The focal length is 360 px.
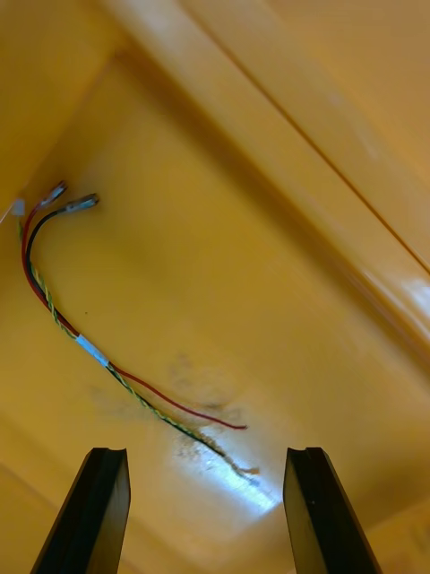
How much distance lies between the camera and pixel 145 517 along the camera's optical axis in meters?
0.253

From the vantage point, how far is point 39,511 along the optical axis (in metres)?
0.256

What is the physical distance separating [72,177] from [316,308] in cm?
14.4

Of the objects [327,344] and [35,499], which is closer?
[327,344]

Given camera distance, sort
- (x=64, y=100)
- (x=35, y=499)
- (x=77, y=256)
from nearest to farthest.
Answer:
(x=64, y=100) → (x=77, y=256) → (x=35, y=499)

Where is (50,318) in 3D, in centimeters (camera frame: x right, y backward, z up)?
(-9.3, -20.8, -1.9)

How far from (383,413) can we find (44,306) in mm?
207

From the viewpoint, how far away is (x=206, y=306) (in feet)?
0.636

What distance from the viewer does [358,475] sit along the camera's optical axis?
221 millimetres

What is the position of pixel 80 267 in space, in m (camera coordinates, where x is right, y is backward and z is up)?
(-0.070, -0.195, 0.010)

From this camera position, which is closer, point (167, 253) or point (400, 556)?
point (167, 253)

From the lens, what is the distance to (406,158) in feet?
0.516

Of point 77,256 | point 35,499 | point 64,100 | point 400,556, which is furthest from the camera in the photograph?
point 35,499

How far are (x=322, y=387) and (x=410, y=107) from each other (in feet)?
0.481

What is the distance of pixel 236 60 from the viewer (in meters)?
0.098

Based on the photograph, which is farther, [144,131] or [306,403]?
[306,403]

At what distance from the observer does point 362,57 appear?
147 millimetres

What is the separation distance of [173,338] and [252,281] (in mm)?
56

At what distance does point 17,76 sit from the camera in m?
0.125

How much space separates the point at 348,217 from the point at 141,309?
0.413 ft

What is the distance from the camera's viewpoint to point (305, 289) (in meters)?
0.185

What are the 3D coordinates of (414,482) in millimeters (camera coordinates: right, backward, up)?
(129, -218, -122)

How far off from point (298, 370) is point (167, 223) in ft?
0.360
